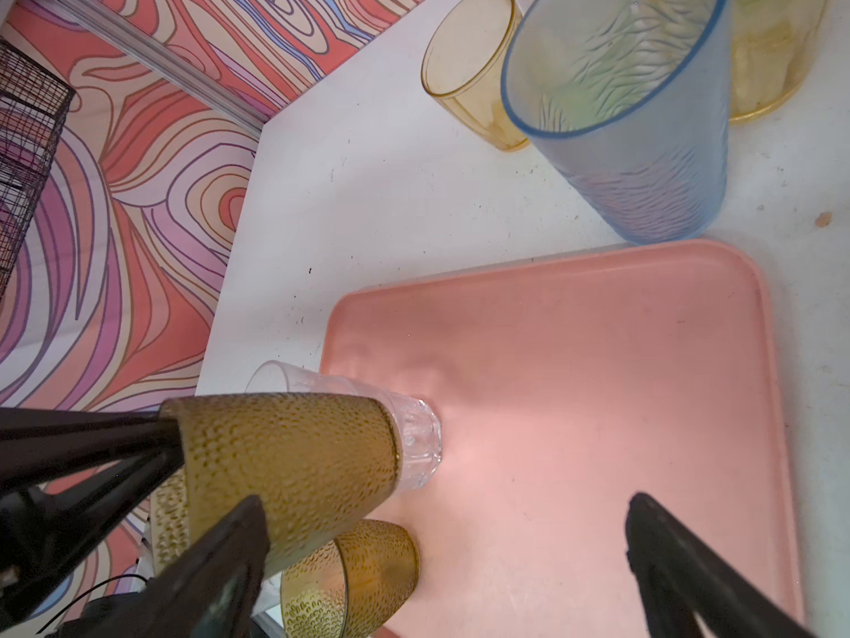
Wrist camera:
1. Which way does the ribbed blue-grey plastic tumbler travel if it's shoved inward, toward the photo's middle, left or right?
left
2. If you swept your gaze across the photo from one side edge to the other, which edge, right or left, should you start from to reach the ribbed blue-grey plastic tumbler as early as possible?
right
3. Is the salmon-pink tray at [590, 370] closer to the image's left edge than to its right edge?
no
